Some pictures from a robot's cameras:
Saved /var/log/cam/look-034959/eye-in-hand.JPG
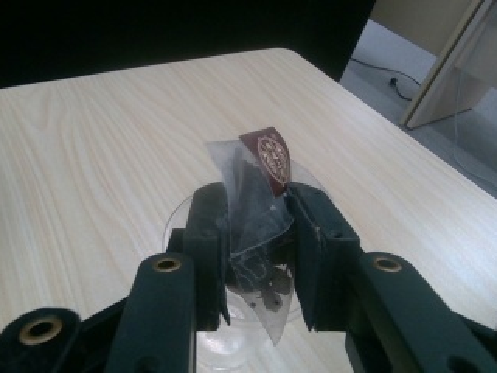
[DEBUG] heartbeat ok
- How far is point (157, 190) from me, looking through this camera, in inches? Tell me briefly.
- Looking through the camera, point (157, 190) is about 10.8 in away.
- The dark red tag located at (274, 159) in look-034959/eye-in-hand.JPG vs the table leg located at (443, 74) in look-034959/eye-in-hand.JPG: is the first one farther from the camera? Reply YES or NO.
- NO
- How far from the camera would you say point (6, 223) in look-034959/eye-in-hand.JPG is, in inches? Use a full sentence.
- Point (6, 223) in look-034959/eye-in-hand.JPG lies at roughly 9.1 in from the camera.
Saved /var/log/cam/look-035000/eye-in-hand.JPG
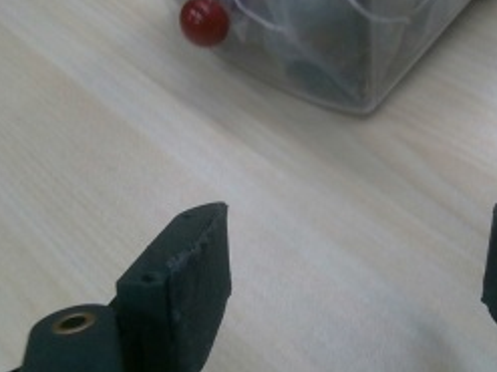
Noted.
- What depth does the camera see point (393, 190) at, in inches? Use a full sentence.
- As far as I can tell, point (393, 190) is 5.8 in from the camera.
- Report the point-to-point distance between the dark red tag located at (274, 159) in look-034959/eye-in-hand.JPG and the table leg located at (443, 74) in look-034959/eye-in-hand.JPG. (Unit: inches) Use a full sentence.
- In the real scene, the dark red tag located at (274, 159) in look-034959/eye-in-hand.JPG and the table leg located at (443, 74) in look-034959/eye-in-hand.JPG are separated by 61.6 in, point to point.
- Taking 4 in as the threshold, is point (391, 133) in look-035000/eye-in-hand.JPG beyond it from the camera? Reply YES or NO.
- YES
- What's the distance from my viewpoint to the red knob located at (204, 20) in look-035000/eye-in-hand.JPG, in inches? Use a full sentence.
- The camera's distance to the red knob located at (204, 20) in look-035000/eye-in-hand.JPG comes out to 6.2 in.
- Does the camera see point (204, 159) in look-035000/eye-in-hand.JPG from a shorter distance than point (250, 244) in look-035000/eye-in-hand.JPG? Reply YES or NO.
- NO
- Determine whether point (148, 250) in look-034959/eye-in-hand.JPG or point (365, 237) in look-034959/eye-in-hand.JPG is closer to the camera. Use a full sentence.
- Between point (365, 237) in look-034959/eye-in-hand.JPG and point (148, 250) in look-034959/eye-in-hand.JPG, the nearer to the camera turns out to be point (148, 250) in look-034959/eye-in-hand.JPG.
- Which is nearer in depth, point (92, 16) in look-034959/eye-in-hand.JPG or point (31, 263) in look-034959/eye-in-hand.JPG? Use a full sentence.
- Between point (31, 263) in look-034959/eye-in-hand.JPG and point (92, 16) in look-034959/eye-in-hand.JPG, the nearer to the camera turns out to be point (31, 263) in look-034959/eye-in-hand.JPG.
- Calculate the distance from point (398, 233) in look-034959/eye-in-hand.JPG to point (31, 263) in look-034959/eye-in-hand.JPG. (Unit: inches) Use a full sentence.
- Measured in 3D, the distance from point (398, 233) in look-034959/eye-in-hand.JPG to point (31, 263) in look-034959/eye-in-hand.JPG is 11.0 in.
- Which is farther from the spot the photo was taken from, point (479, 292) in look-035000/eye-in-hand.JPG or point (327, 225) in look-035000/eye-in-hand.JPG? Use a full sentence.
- Of point (479, 292) in look-035000/eye-in-hand.JPG and point (327, 225) in look-035000/eye-in-hand.JPG, the more distant from the viewpoint is point (327, 225) in look-035000/eye-in-hand.JPG.
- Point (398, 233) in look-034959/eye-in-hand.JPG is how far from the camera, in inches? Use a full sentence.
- The camera is separated from point (398, 233) in look-034959/eye-in-hand.JPG by 11.4 in.
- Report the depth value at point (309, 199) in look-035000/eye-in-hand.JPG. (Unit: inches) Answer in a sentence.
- The camera's distance to point (309, 199) in look-035000/eye-in-hand.JPG comes out to 6.0 in.
